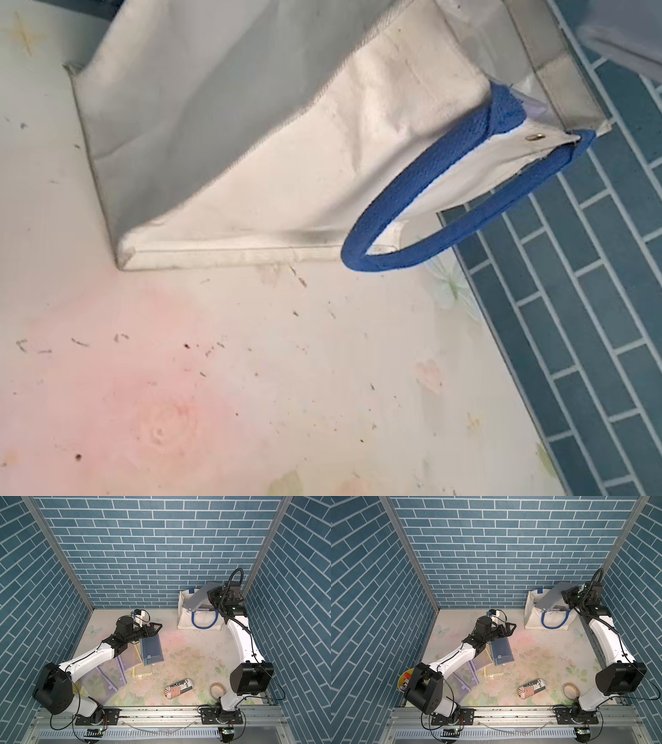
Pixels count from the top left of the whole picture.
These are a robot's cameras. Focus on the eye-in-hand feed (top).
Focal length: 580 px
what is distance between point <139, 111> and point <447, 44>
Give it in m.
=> 0.209
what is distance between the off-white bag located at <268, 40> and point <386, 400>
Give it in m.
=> 0.305
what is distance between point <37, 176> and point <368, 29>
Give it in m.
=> 0.224
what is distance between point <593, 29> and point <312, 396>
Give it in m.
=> 0.308
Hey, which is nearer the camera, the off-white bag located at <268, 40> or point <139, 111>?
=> off-white bag located at <268, 40>
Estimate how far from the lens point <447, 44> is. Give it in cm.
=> 26.7
